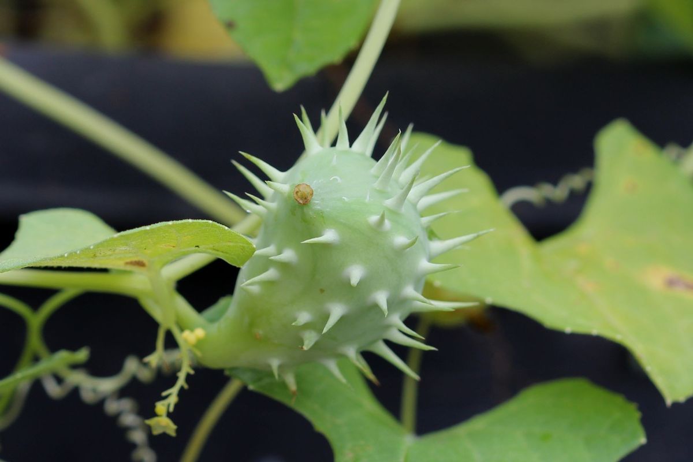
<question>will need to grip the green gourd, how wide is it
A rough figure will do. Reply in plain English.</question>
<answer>54 mm, roughly.</answer>
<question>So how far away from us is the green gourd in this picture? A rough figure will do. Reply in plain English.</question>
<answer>Roughly 216 mm from the viewpoint.</answer>
